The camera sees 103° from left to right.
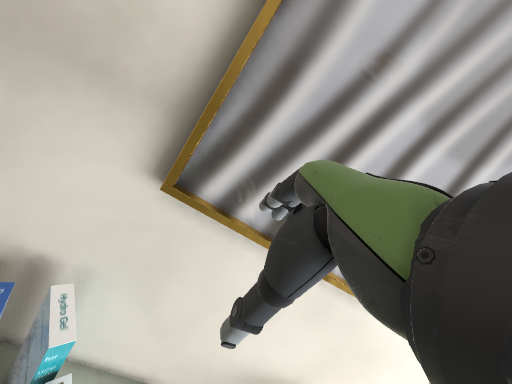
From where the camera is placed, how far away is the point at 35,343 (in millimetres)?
321

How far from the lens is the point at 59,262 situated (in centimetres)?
38.3

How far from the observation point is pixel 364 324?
0.500 metres

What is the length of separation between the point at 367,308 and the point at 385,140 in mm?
341

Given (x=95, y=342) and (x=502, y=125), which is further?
(x=95, y=342)

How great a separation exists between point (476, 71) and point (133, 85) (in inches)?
19.90

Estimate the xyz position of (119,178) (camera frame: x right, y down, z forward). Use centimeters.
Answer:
(-22.6, -2.2, 33.6)

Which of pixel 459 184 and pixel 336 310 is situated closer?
pixel 459 184

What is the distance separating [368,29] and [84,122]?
0.426m

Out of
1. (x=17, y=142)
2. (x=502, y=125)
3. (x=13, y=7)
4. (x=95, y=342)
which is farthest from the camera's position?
(x=95, y=342)

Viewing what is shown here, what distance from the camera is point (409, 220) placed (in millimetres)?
55

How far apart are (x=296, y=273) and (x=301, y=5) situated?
0.327 m

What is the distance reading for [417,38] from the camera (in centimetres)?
28.3

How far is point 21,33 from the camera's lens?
263 mm

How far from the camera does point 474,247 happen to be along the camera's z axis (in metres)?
0.036

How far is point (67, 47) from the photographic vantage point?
0.890ft

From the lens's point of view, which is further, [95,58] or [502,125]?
[502,125]

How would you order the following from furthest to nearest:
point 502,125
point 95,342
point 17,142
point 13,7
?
point 95,342 → point 502,125 → point 17,142 → point 13,7

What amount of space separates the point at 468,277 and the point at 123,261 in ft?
1.562

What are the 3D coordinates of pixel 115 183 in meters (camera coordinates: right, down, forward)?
(-0.234, -0.014, 0.339)

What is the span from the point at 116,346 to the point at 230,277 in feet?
1.070

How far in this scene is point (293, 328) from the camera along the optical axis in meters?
0.488

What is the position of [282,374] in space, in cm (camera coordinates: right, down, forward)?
(7.1, 49.1, 54.7)
